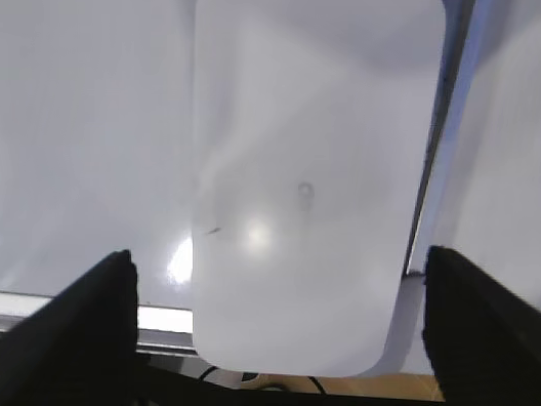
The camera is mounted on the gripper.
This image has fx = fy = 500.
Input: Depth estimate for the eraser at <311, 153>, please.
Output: Roughly 0.133 meters
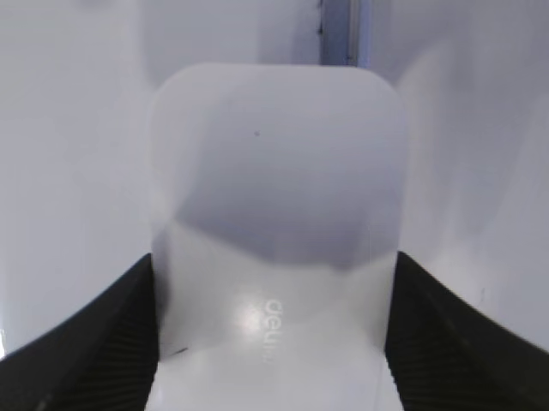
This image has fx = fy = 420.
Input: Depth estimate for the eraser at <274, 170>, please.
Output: Roughly 0.101 meters
